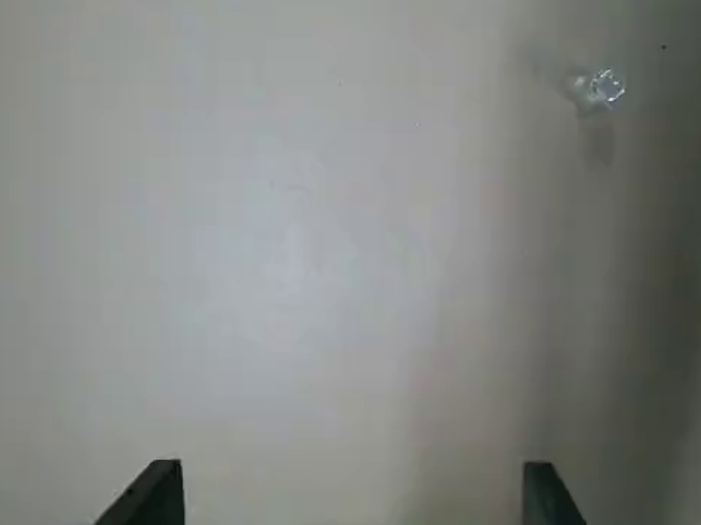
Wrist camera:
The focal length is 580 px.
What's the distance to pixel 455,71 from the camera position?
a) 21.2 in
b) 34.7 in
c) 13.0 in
a
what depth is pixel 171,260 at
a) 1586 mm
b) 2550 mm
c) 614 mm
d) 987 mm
c
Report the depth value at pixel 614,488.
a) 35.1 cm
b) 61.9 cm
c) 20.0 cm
b
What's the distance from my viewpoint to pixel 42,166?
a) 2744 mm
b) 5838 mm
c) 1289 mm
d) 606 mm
d
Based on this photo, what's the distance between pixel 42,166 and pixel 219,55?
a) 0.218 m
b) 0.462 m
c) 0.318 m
a
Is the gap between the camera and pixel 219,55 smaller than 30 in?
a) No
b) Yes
b
